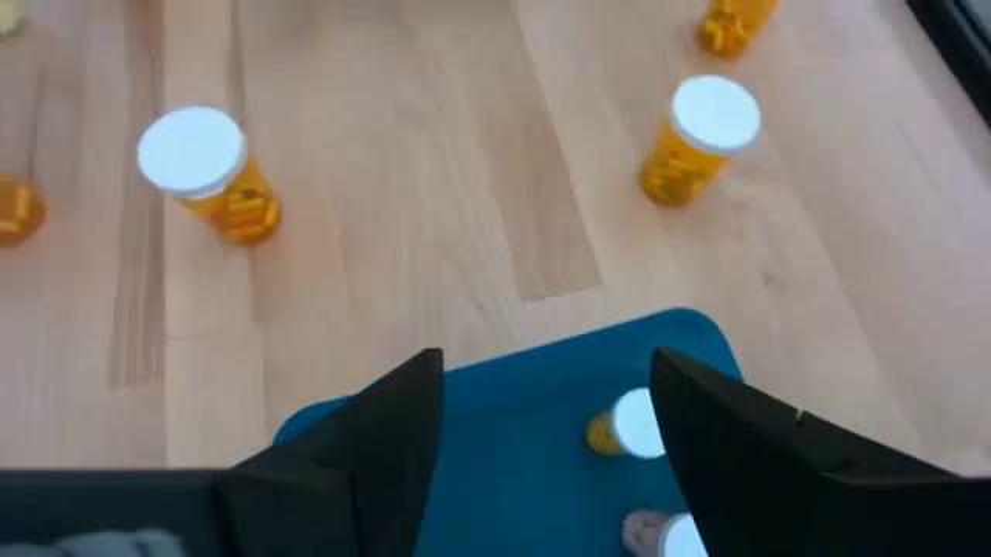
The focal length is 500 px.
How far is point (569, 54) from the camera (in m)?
0.341
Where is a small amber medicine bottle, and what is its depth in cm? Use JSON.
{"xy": [197, 163], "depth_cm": 22.2}
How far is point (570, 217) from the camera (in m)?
0.297
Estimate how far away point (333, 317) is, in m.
0.267
